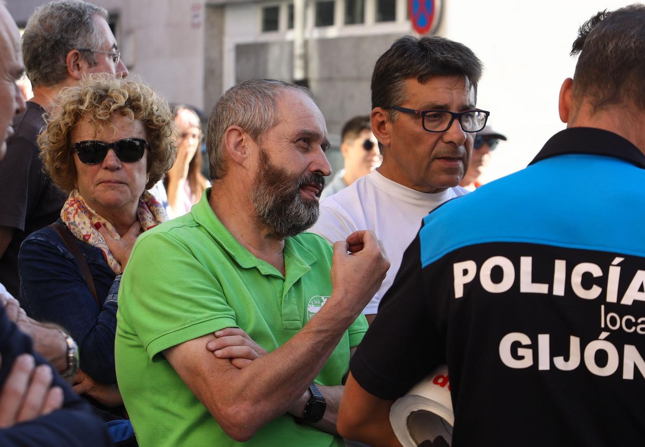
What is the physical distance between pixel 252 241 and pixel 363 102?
13.2 m

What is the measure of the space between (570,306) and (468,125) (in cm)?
176

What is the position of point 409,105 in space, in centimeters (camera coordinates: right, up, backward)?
(31, 42, -390)

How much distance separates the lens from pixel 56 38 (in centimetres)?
447

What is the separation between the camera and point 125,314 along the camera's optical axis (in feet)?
9.67

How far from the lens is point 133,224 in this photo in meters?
3.82

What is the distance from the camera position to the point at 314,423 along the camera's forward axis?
9.57ft

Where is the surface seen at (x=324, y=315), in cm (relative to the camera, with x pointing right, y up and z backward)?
(0, -24, -280)

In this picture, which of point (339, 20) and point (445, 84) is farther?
point (339, 20)

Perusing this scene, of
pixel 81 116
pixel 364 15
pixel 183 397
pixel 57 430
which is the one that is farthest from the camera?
pixel 364 15

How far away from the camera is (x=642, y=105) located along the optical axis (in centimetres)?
241

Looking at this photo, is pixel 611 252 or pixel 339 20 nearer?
pixel 611 252

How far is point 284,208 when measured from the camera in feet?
10.2

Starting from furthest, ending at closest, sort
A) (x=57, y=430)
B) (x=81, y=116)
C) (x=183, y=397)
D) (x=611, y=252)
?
(x=81, y=116) > (x=183, y=397) > (x=611, y=252) > (x=57, y=430)

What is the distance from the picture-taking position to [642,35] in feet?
7.84

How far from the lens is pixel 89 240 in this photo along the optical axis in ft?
11.7

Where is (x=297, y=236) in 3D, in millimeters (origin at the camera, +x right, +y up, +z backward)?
(-76, -40, -3335)

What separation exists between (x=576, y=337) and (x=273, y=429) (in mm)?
969

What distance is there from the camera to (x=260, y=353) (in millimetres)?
2802

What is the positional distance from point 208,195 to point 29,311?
705mm

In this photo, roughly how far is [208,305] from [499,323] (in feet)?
2.78

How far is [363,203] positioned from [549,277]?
166 centimetres

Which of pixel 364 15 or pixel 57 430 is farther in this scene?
pixel 364 15
